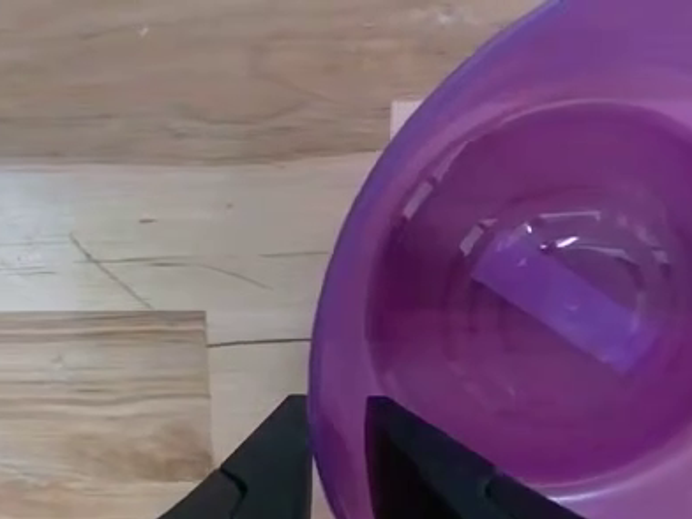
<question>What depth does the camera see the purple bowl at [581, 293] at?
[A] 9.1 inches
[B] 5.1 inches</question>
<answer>B</answer>
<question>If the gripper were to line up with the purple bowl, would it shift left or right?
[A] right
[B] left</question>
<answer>A</answer>
